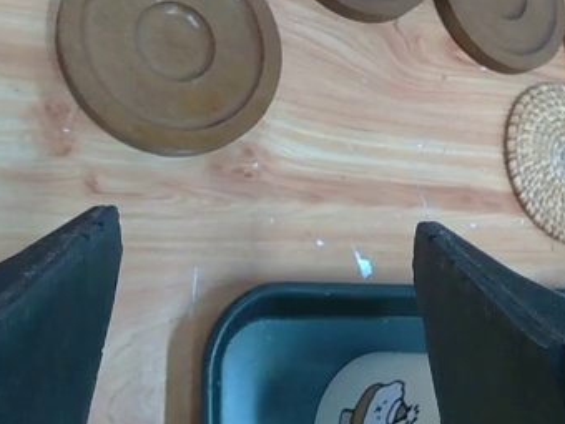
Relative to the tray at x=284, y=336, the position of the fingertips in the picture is higher.
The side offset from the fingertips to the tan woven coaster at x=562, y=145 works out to 18.9cm to the right.
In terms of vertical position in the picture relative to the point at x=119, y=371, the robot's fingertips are further up.
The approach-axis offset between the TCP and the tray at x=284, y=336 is 4.8cm.
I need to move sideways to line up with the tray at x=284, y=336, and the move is 0.8cm to the right.
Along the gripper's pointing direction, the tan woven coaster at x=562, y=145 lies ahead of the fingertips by 19.6cm.
